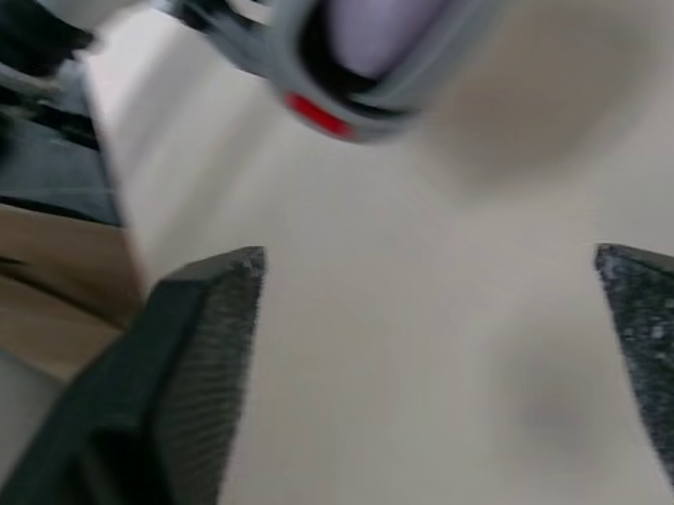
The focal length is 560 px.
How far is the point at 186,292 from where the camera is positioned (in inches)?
2.95

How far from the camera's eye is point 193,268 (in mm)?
86

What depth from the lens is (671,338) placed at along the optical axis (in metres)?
0.075

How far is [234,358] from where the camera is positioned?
8.7 cm

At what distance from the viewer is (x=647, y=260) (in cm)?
8.3

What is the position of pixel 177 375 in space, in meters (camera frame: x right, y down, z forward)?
(-0.018, 0.014, 0.065)

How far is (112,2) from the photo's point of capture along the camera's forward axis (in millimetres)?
271

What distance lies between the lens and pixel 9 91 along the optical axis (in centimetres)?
30.9

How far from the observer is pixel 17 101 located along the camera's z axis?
318mm

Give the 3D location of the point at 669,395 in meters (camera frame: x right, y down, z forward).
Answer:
(0.047, 0.020, 0.076)

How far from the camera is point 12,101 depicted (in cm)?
31.6
